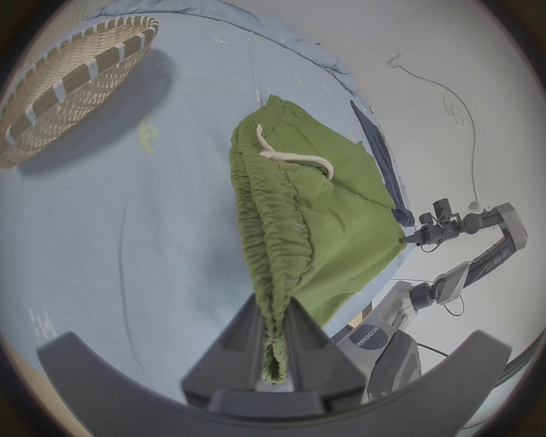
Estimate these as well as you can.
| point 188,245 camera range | 118mm |
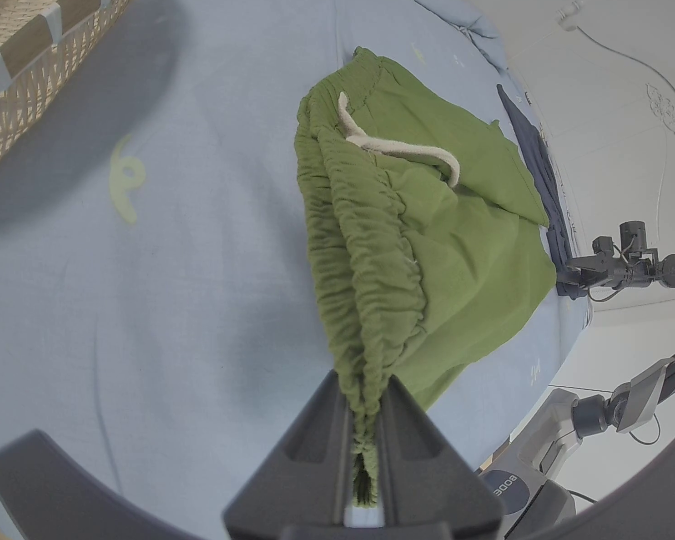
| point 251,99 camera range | 139mm |
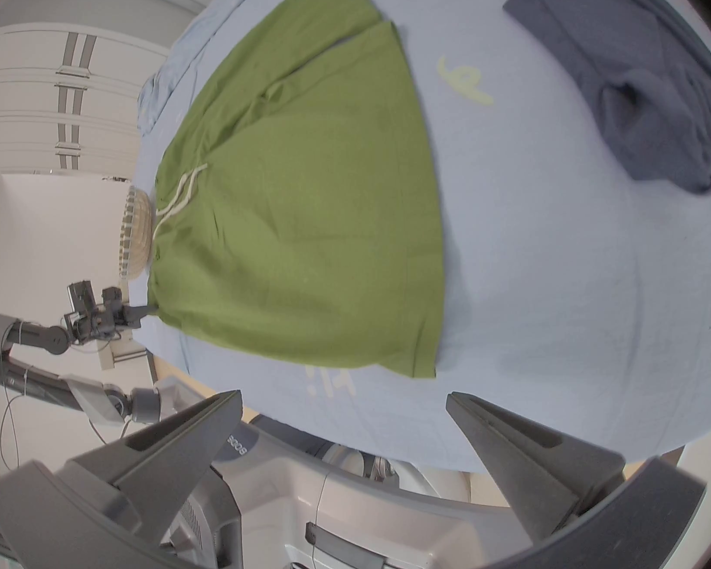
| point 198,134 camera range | 243mm |
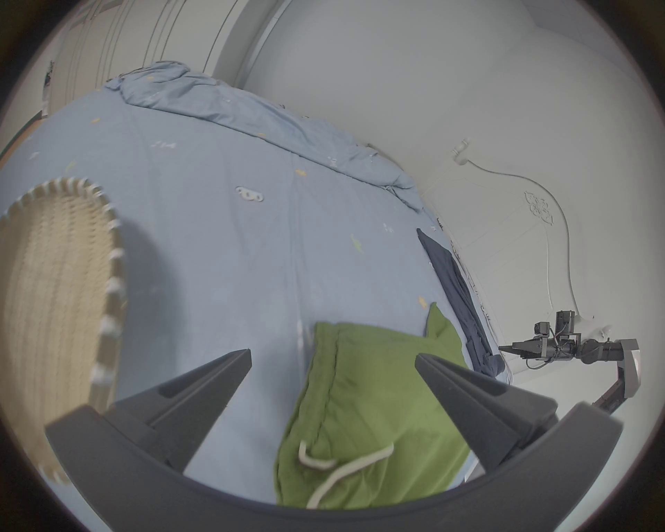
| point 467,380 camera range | 54mm |
